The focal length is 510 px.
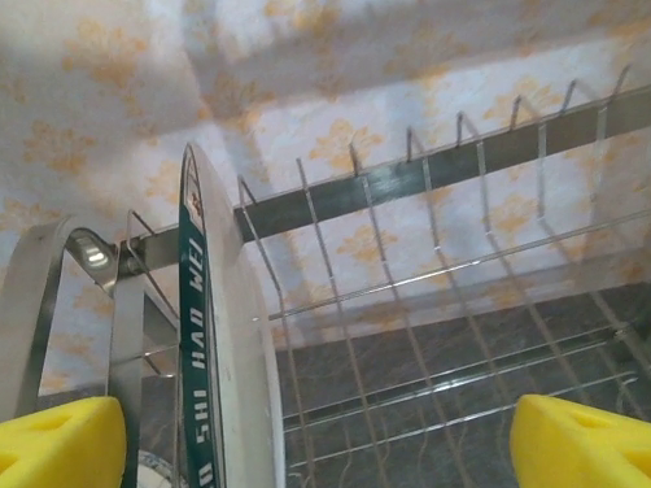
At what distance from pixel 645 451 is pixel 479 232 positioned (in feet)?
1.470

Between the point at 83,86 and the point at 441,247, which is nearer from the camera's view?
the point at 83,86

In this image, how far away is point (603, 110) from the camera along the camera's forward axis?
278 mm

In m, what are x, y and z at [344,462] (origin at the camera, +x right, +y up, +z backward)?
(0.018, -0.209, -0.489)

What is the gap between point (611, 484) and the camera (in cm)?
6.5

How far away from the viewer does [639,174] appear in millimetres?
463

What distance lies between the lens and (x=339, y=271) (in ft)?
1.740

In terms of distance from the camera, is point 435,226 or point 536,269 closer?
point 435,226

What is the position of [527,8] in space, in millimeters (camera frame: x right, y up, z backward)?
(135, 158, -336)

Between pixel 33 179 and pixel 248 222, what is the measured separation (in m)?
0.230

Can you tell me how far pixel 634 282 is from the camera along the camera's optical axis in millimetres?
580

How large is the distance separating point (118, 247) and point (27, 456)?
0.220 meters

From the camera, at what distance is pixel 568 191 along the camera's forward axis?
1.546 ft

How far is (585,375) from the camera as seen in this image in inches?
19.57

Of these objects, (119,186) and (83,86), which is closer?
(83,86)

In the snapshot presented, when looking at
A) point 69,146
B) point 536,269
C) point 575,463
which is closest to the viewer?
point 575,463

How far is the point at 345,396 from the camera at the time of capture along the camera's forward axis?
530mm

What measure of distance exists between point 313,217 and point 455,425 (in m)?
0.305

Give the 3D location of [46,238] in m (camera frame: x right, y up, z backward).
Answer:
(-0.122, 0.003, -0.218)

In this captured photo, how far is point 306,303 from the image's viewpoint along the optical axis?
564 millimetres

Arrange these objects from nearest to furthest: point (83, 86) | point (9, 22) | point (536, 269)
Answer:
point (9, 22) < point (83, 86) < point (536, 269)

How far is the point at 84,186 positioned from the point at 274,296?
0.735ft

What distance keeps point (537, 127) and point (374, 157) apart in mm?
163
